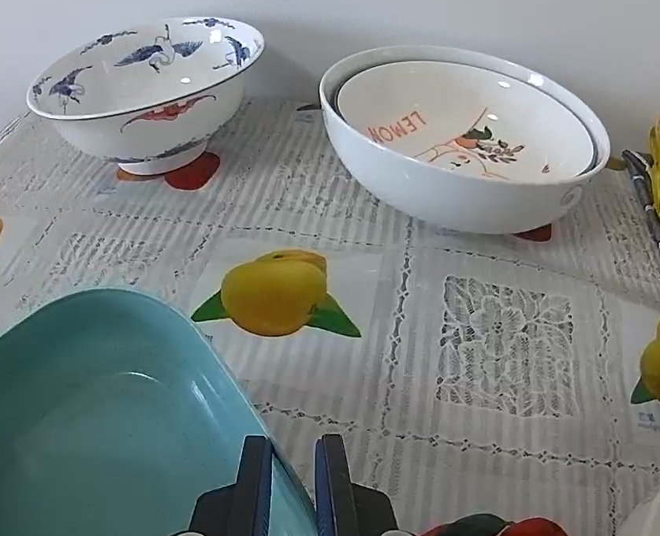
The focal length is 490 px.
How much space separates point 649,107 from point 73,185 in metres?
0.515

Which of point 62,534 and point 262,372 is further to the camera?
point 262,372

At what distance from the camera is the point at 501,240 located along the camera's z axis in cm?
30.6

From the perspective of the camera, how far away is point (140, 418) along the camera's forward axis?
0.145 metres

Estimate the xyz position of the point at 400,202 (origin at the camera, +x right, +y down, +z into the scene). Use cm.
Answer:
(4.1, -3.9, 28.2)

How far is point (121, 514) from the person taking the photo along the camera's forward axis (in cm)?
13.3

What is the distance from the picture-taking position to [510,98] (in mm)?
357

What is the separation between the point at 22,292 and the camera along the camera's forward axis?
0.267 meters

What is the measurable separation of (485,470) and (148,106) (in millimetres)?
268

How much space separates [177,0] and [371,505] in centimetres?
44.4

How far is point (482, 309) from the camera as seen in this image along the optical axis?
26.1 centimetres

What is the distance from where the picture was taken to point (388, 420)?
218 millimetres

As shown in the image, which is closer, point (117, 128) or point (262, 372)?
point (262, 372)

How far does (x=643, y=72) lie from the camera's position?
13.96 inches

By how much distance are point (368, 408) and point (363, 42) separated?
0.318 metres

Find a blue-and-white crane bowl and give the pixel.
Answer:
(139,97)

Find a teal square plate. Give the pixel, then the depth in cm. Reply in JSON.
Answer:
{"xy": [93, 421], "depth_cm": 14.5}

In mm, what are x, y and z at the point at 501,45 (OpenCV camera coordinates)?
(150, -197, 375)

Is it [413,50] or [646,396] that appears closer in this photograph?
[646,396]
